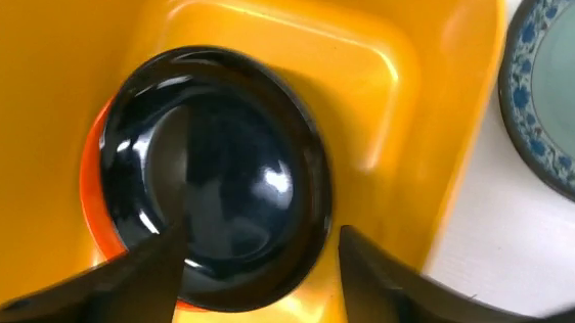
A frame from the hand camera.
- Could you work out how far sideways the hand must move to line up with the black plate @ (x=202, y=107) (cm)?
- Left by 3.7 cm
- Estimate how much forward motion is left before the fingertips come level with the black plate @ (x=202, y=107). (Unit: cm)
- 9.7 cm
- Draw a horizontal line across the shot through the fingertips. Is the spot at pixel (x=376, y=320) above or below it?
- Below
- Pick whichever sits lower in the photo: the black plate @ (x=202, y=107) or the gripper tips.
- The gripper tips
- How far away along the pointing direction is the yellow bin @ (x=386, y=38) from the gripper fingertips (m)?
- 0.128 m
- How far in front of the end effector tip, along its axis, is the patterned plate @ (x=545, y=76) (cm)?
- 10.3 cm
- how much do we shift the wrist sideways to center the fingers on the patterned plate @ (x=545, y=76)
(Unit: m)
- Right by 0.153 m
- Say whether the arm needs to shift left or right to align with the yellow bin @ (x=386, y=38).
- Right
